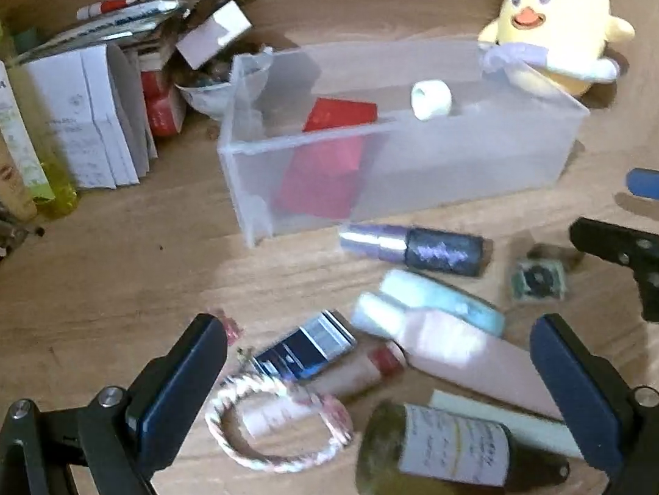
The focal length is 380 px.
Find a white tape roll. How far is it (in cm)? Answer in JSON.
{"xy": [431, 99], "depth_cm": 33.8}
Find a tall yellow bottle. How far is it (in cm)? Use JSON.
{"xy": [59, 185], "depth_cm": 25.2}
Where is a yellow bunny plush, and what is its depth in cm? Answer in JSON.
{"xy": [553, 25], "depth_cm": 34.1}
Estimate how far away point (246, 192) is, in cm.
21.4
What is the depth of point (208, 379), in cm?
8.8
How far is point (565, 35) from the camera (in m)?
0.338
